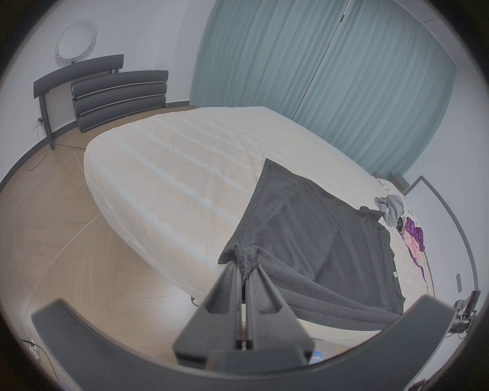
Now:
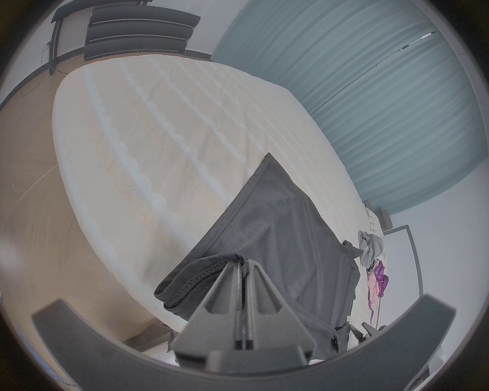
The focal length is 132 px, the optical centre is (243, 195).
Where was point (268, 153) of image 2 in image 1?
[266, 159]
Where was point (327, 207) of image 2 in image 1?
[331, 185]
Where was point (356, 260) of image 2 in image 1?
[380, 221]
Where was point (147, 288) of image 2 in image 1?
[213, 258]
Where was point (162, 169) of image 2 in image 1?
[202, 184]
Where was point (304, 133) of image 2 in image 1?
[291, 136]
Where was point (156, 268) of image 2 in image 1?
[217, 242]
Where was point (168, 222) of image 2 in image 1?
[217, 212]
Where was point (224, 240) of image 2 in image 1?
[256, 216]
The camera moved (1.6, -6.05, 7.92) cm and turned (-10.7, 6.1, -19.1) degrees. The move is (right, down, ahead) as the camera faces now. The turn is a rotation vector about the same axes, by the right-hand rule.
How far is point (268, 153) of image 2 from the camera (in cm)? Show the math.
Same point in image 1: (266, 159)
Lens distortion: small
Corrected for the turn = (266, 159) rotated by (10.7, -6.1, 19.1) degrees = (268, 140)
Parallax in y = 140 − 153 = -13 px
Pixels from centre = 140 − 195 = -55 px
Depth = (focal length × move down − pixels from centre × move ahead) ÷ parallax = (132 × (-6.05) − (-55) × 7.92) ÷ (-13) = (-798.6 − (-435.6)) ÷ (-13) = -363 ÷ (-13) = 27.9 cm
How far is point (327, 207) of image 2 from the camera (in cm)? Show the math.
Same point in image 1: (331, 185)
Lens distortion: too large to triangulate
Estimated depth ≈ 39.7 cm
